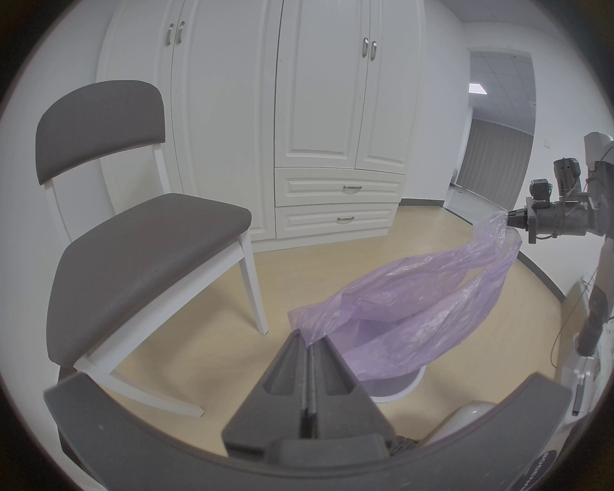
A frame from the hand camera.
Prompt: What's nearer the camera in this picture, the spot at (334,117) or the spot at (381,236)?
Response: The nearer one is the spot at (334,117).

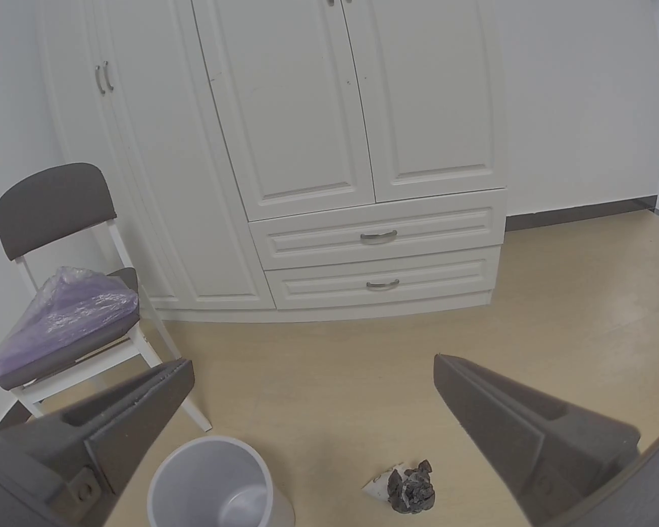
Prompt: What's nearer the camera in this picture, the spot at (87,335) or the spot at (386,111)?
Response: The nearer one is the spot at (87,335).

